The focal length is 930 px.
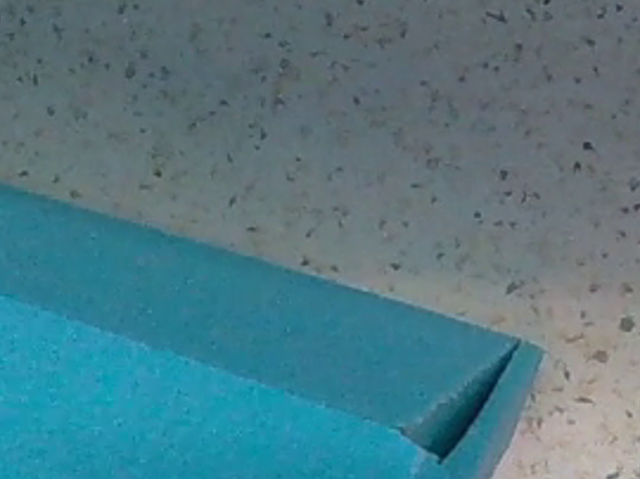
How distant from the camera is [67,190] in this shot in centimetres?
26.1

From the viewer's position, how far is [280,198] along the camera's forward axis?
0.244 meters

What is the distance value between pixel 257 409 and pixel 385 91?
14.5 cm

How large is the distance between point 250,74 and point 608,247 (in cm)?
10.1

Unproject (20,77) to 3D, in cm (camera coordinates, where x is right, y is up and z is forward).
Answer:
(-8.1, 4.3, 26.4)

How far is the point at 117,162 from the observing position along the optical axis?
257 millimetres

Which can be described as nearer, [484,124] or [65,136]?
[484,124]

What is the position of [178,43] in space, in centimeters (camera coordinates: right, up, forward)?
(-3.6, 5.0, 25.1)

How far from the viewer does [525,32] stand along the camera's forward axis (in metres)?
0.226

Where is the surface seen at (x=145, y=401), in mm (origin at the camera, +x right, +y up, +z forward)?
(-20, -19, 106)

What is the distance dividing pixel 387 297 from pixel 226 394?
5.31 inches

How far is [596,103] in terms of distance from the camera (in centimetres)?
22.2

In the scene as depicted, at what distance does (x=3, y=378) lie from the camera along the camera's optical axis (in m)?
0.109

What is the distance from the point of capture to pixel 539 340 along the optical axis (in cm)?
22.7

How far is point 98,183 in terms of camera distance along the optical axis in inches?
10.19

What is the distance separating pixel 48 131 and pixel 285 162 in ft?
0.222

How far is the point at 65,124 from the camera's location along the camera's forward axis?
0.261 metres

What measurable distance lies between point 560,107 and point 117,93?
0.381 feet

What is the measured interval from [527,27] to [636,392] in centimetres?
9.3
